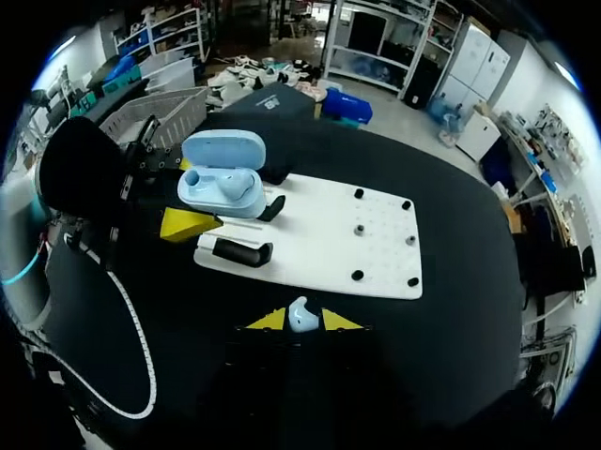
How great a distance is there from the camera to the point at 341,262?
23.5 centimetres

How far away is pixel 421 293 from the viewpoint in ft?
0.739

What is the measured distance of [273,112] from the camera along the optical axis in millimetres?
583

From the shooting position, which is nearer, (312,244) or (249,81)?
(312,244)

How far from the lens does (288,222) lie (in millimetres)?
251

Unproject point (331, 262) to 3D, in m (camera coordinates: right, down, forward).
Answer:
(0.033, 0.032, 0.234)

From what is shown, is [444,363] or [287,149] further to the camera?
[287,149]

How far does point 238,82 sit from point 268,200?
879mm

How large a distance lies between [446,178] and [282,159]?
355 mm

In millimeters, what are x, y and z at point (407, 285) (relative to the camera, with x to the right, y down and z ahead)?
(133, 65, 228)

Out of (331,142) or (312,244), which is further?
(331,142)

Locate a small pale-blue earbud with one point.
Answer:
(299,316)

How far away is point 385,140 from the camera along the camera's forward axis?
36.9cm

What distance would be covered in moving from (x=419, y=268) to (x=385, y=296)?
0.068 metres

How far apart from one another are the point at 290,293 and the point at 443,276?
231mm

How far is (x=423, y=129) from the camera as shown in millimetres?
1861

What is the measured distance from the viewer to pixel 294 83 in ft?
2.468

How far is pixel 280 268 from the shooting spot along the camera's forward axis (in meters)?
0.225
